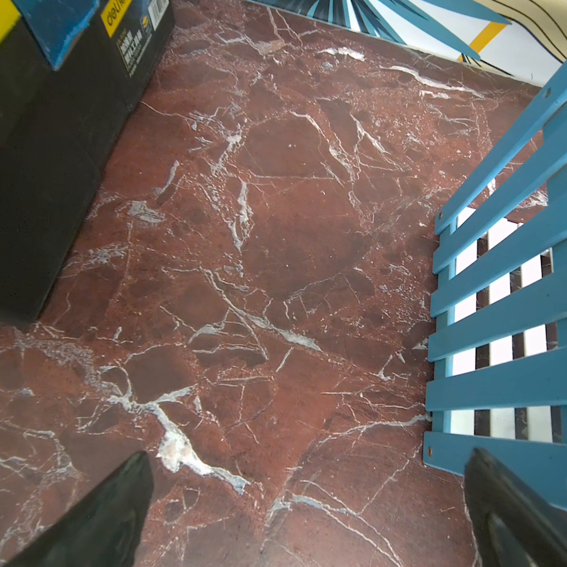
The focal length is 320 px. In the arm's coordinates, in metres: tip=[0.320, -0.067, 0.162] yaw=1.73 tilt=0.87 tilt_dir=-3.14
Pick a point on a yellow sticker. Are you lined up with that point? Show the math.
Yellow sticker: pixel (112, 18)
Going straight down, the gripper lands at: (270, 435)
Gap right in the picture ≈ -0.140 m
Gap up in the picture ≈ 0.279 m
Picture right, in the arm's axes = (cos(yaw), sin(yaw)) = (cos(1.73), sin(1.73)) = (-0.159, 0.987)
Picture up, in the arm's axes = (-sin(yaw), cos(yaw)) = (-0.987, -0.159)
Move = gap right × picture right + gap up × picture up = -0.140 × (-0.159, 0.987) + 0.279 × (-0.987, -0.159) = (-0.253, -0.183) m
Goal = tip + move = (0.320, -0.067) + (-0.253, -0.183) = (0.067, -0.250) m
Length of the move = √((-0.253)² + (-0.183)²) = 0.312 m
Lined up (within 0.02 m)? 0.312 ≥ 0.02, so no
